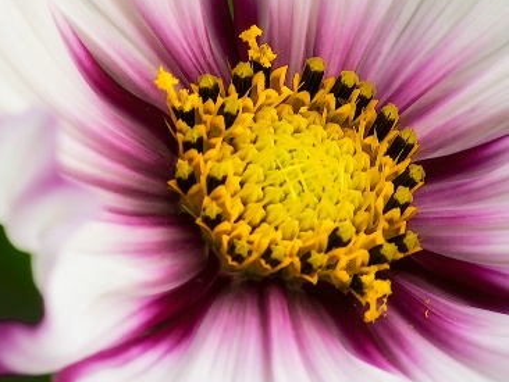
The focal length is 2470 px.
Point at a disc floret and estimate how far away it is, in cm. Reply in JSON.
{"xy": [295, 172], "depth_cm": 11.6}
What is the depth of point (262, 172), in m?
0.12
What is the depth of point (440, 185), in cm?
12.2
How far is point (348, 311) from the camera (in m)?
0.11
